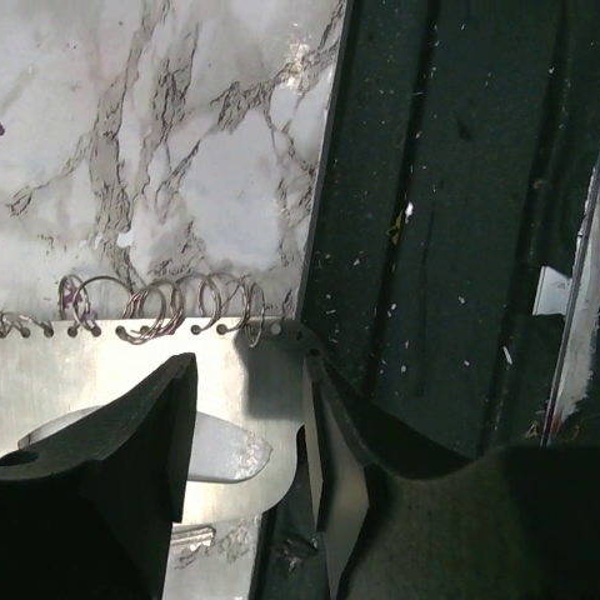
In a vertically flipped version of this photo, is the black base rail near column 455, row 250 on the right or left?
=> right
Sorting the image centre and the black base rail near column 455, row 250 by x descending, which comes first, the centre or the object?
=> the object
